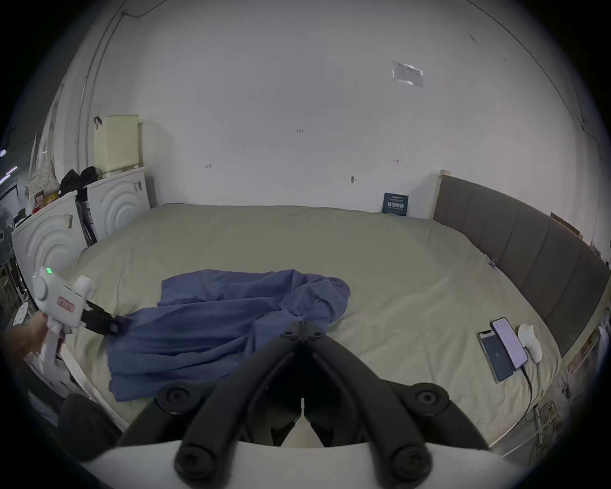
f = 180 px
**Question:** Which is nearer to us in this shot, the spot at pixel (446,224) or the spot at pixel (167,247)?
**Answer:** The spot at pixel (167,247)

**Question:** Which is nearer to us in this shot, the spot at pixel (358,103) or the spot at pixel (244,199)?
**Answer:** The spot at pixel (358,103)

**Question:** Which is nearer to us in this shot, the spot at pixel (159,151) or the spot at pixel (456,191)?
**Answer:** The spot at pixel (456,191)

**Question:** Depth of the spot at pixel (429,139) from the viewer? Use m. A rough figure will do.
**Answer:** 0.85 meters

